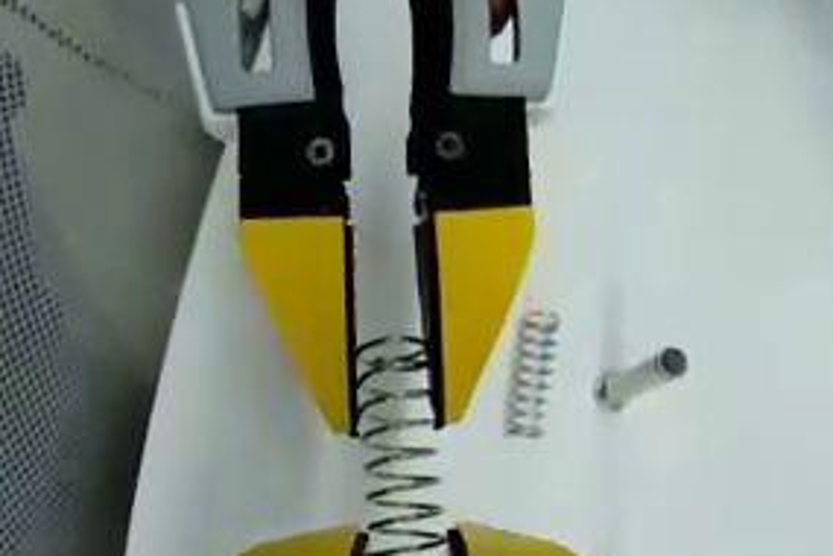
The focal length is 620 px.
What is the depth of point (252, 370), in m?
0.247
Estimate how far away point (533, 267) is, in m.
0.270
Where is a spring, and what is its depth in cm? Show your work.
Location: (533, 358)
Edge pixels: (521, 437), (542, 310)
Span in pixels = √((542 - 521)² + (437 - 310)²) = 129 px
Actual span ≈ 5.5 cm
Distance = focal length × actual span / span in pixels = 620 × 5.5 / 129 = 26.4 cm
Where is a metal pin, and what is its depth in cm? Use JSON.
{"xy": [664, 367], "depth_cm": 19.5}
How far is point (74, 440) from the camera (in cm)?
24.2
